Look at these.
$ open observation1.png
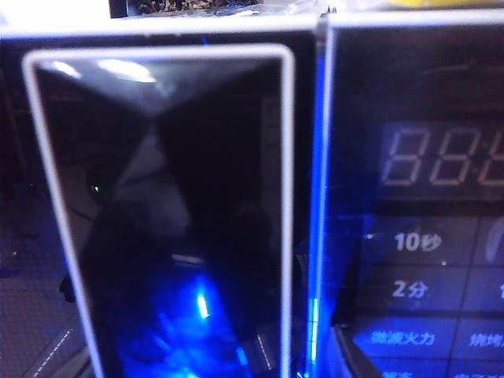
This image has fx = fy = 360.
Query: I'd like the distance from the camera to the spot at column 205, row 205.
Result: ~6.4 cm
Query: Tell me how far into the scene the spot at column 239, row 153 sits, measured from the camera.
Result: ~6.1 cm
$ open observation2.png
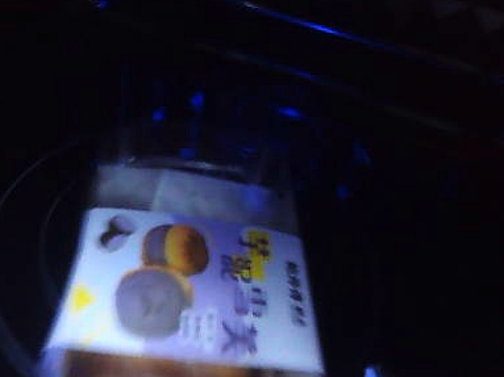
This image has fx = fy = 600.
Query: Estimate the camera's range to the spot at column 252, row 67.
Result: ~31.3 cm
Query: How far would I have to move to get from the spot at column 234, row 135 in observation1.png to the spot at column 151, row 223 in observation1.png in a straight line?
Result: ~2.2 cm
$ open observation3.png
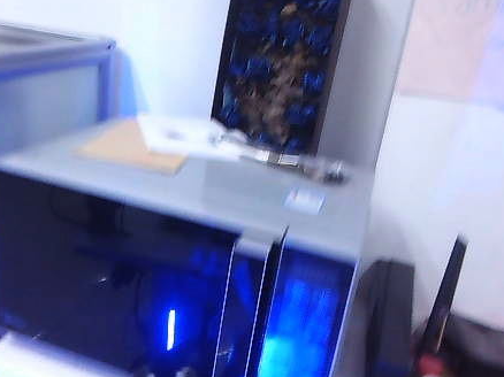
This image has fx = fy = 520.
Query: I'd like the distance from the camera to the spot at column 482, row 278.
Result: ~94.5 cm
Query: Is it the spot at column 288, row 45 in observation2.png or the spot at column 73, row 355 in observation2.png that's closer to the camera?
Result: The spot at column 73, row 355 in observation2.png
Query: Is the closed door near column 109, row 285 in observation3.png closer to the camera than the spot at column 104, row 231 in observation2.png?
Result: No
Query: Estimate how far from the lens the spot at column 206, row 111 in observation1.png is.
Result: ~5.9 cm
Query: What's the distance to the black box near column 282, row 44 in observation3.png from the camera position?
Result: ~100.0 cm
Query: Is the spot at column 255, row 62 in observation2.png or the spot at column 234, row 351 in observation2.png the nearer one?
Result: The spot at column 234, row 351 in observation2.png
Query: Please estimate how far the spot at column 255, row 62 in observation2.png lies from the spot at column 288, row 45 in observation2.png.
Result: ~2.1 cm
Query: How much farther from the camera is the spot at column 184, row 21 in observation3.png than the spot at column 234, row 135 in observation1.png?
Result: 104.9 cm
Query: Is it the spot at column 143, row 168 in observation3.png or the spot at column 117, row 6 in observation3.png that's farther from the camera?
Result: The spot at column 117, row 6 in observation3.png
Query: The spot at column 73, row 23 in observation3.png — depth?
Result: ~117.5 cm
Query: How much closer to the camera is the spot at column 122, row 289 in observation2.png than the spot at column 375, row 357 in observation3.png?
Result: 55.1 cm
